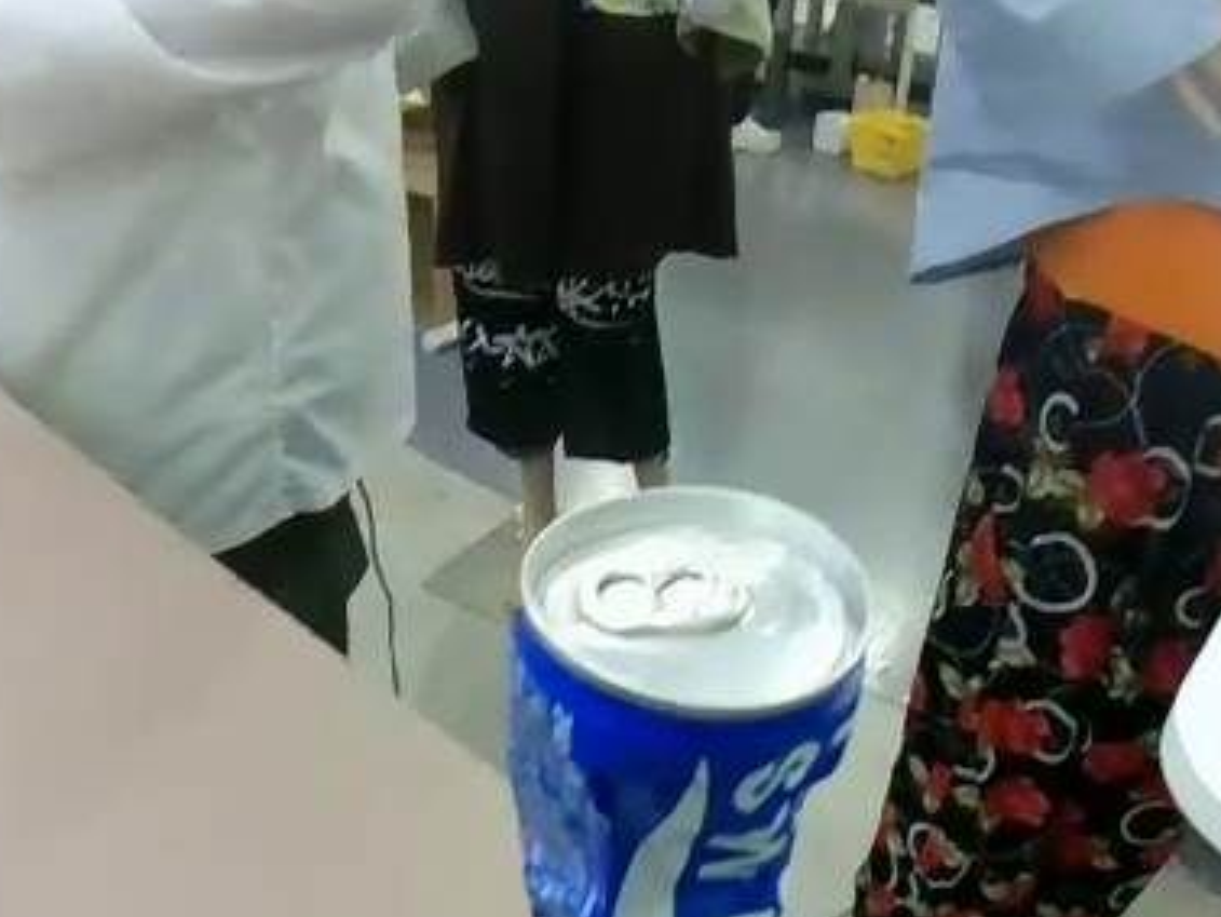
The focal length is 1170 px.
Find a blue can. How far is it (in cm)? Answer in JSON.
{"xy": [688, 805], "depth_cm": 16.3}
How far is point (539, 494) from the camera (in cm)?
181.6
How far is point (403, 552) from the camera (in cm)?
192.2
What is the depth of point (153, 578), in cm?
37.4
